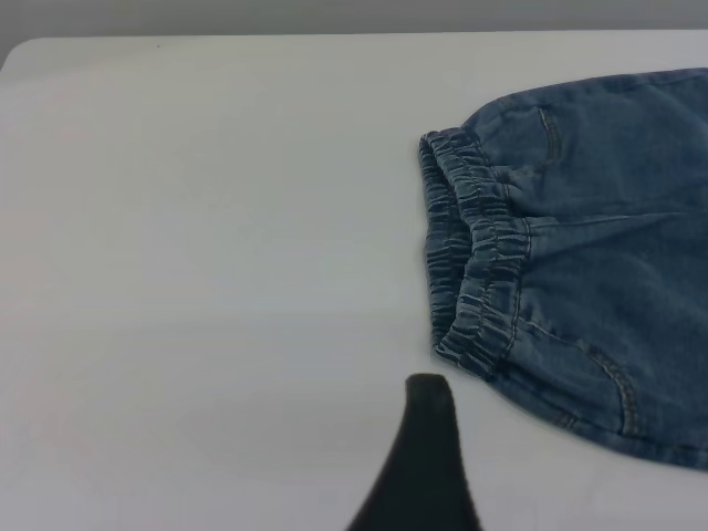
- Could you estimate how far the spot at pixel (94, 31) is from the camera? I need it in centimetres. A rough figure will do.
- 73 cm
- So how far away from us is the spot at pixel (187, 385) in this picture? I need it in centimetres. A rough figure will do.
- 47 cm
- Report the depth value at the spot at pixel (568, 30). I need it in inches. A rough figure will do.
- 31 in
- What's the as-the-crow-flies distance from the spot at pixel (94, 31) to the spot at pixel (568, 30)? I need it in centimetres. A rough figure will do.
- 52 cm
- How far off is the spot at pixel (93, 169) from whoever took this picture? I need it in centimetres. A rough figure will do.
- 60 cm
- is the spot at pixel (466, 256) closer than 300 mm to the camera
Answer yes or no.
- no
